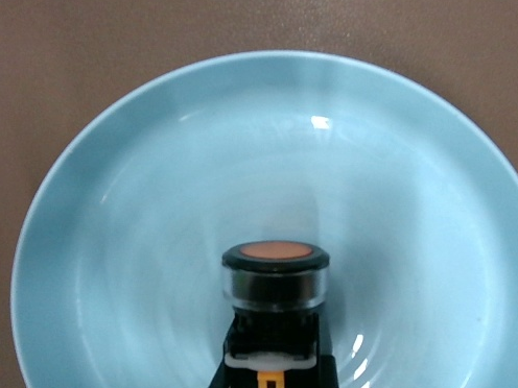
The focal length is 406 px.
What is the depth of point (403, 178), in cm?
14.1
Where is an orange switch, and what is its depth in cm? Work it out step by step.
Location: (276, 299)
Opposite edges: (224, 276), (326, 276)
Apparent size = 326 − 224 = 102 px
True size ≈ 3.1 cm
Depth = focal length × true size ÷ apparent size = 406 × 3.1 ÷ 102 = 12.3 cm
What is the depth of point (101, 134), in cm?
12.6
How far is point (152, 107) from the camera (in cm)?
12.8
